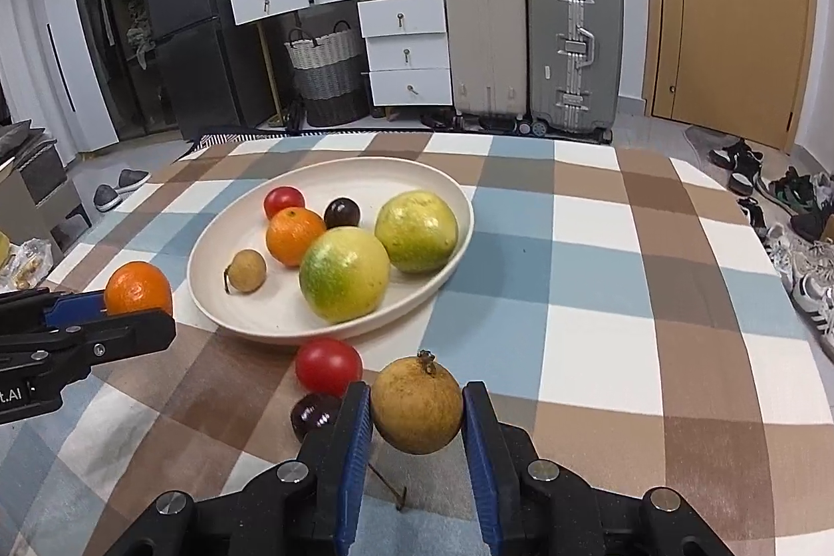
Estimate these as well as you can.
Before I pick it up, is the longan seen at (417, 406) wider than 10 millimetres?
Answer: yes
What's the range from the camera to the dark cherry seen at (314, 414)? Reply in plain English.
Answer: Depth: 166 millimetres.
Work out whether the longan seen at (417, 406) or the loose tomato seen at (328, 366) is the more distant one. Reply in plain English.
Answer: That would be the loose tomato.
